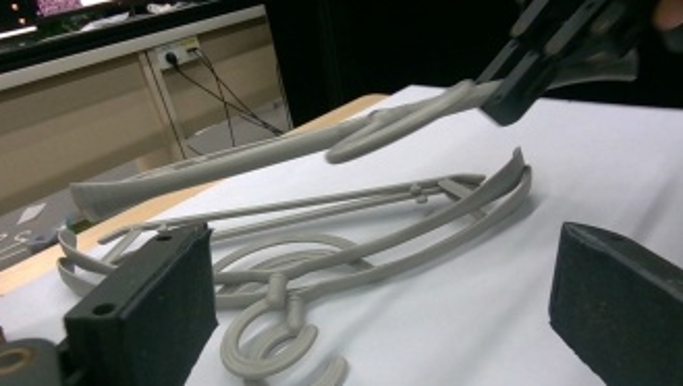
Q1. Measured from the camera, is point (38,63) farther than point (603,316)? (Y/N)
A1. Y.

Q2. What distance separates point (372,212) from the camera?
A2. About 16.3 inches from the camera.

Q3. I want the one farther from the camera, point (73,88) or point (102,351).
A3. Point (73,88) is further.

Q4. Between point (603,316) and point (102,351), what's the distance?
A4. roughly 3.4 inches

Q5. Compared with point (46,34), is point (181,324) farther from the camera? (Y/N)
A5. N.

